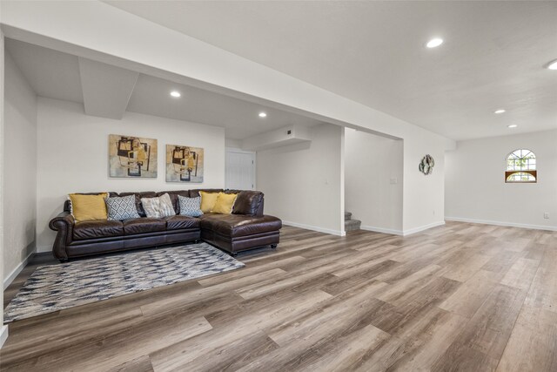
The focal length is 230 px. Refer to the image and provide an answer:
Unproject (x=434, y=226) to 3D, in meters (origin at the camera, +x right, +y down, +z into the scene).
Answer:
(4.10, 1.07, 5.92)

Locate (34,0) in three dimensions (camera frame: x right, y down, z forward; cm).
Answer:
(-163, -124, 151)

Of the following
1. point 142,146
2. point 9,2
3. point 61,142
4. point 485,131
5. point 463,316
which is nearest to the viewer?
point 9,2

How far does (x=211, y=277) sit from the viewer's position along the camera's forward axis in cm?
264

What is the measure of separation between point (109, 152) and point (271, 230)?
3337 mm

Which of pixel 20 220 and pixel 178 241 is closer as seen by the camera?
pixel 20 220

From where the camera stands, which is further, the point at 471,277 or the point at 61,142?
the point at 61,142

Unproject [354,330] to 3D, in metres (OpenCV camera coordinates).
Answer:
(0.57, 1.08, 1.68)

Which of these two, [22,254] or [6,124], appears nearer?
[6,124]

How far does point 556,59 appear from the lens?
2.43 metres

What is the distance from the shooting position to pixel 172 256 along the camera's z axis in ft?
11.0

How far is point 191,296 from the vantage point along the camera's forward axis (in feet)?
7.18

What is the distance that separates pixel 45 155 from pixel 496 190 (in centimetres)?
1027

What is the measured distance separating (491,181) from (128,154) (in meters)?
9.22

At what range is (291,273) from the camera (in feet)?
8.92

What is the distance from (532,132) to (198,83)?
8.10 m

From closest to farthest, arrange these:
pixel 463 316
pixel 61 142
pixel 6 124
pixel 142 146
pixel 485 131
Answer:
pixel 463 316 → pixel 6 124 → pixel 61 142 → pixel 142 146 → pixel 485 131

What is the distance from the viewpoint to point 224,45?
226cm

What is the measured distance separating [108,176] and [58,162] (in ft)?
2.27

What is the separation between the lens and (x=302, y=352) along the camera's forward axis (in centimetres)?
146

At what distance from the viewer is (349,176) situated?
6.05 meters

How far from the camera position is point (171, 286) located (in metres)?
2.42

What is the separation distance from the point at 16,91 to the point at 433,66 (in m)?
4.95
